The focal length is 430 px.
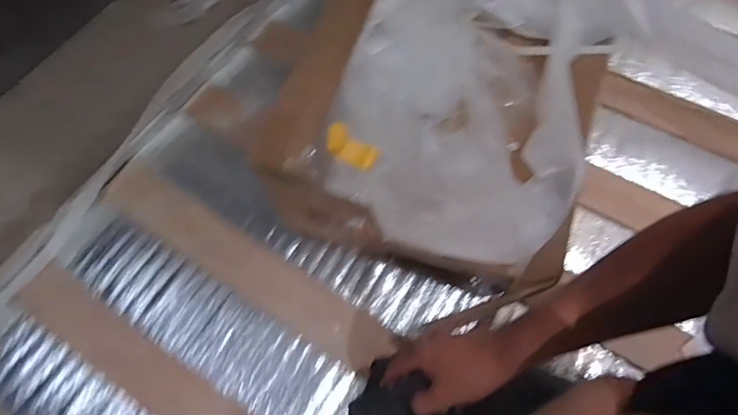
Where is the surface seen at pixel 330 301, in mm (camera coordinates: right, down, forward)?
(-58, 142, 641)

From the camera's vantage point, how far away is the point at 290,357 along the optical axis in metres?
0.61

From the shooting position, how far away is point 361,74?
59.8 centimetres

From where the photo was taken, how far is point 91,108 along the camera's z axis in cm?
66.0

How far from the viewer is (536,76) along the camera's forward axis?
646mm

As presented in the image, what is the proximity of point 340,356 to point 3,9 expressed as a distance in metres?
0.87

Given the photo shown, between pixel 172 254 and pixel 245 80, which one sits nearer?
pixel 172 254

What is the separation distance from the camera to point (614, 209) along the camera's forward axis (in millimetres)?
659

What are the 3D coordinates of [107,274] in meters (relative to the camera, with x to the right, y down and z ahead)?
(-0.407, 0.105, 0.662)

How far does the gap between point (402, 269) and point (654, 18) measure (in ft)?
1.99

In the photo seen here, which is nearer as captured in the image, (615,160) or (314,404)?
(314,404)

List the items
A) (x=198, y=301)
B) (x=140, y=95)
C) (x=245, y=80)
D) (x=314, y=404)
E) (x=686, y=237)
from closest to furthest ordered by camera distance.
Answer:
1. (x=686, y=237)
2. (x=314, y=404)
3. (x=198, y=301)
4. (x=140, y=95)
5. (x=245, y=80)

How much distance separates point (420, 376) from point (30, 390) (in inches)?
21.71

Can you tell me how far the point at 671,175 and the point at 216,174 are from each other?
0.76m

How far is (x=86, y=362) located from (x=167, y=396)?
0.13 meters

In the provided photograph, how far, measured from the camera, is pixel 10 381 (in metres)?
0.59

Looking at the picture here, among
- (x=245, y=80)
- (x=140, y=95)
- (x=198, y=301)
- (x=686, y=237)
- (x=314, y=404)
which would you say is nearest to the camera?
(x=686, y=237)

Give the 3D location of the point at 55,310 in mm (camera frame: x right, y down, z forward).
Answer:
(-467, 153, 635)

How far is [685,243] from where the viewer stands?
34.5 centimetres

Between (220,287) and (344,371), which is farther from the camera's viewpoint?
(220,287)

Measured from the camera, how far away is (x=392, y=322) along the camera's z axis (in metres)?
0.62

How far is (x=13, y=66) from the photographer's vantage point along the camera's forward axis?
774 millimetres

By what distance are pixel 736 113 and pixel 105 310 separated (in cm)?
106.5
